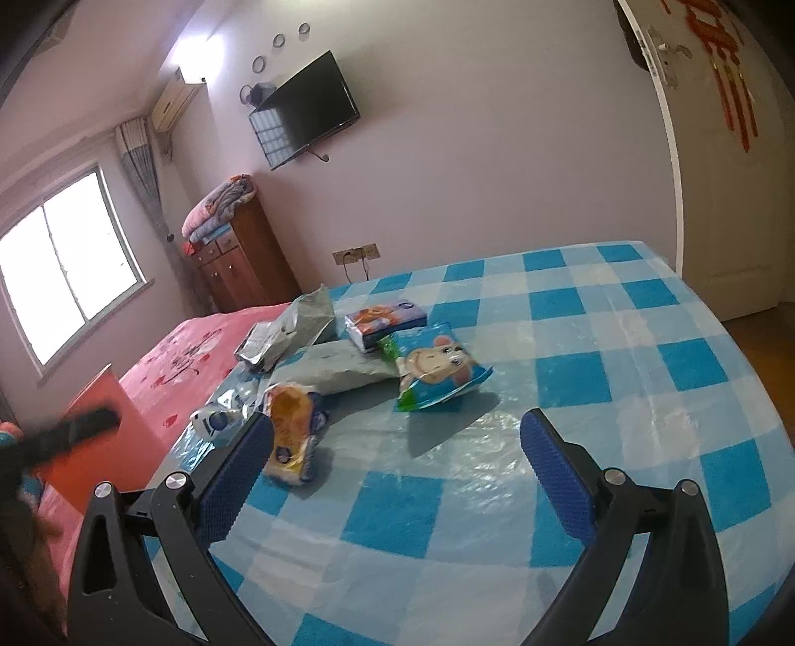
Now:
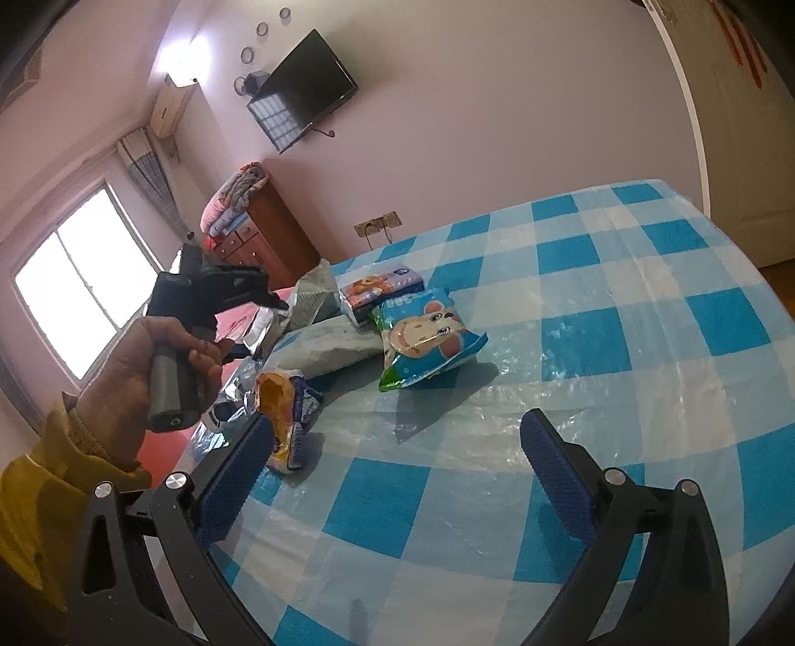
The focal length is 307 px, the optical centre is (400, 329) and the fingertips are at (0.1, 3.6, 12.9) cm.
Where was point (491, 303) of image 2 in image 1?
[489, 341]
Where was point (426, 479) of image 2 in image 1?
[441, 488]
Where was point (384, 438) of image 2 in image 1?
[396, 453]
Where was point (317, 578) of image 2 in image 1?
[337, 584]
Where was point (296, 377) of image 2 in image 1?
[314, 393]
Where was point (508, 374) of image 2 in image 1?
[508, 402]
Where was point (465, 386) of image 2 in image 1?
[471, 411]
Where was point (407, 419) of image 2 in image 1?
[418, 437]
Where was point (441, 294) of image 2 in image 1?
[447, 330]
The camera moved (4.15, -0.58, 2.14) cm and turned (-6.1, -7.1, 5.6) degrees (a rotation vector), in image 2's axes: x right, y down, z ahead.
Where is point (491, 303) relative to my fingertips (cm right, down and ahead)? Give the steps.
In image 1: (489, 341)
Lens distortion: small
With the camera's turn undone = (489, 341) rotated by (6.1, 7.1, -5.6) degrees = (531, 297)
Disparity in x = 531 - 491 = 40 px
Pixels from centre = 531 - 400 = 131 px
Depth = (focal length × move right - pixels from centre × move ahead) / disparity = (307 × 4.15 - 131 × 2.14) / 40 = (1274.05 - 280.34) / 40 = 993.71 / 40 = 24.8 cm
Right of the camera ≈ 7.6 cm
Down from the camera ≈ -2.2 cm
Offset = (right, down, depth) - fingertips = (7.6, -2.2, 24.8) - (0.1, 3.6, 12.9) = (7.5, -5.8, 11.9) cm
Between the fingers? no
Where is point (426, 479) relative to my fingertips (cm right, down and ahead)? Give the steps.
In image 1: (441, 488)
Lens distortion: too large to triangulate
Depth by eye ≈ 15.4 cm
Right of the camera ≈ 1.4 cm
Down from the camera ≈ 8.3 cm
Offset = (right, down, depth) - fingertips = (1.4, 8.3, 15.4) - (0.1, 3.6, 12.9) = (1.3, 4.7, 2.5) cm
Between the fingers? no
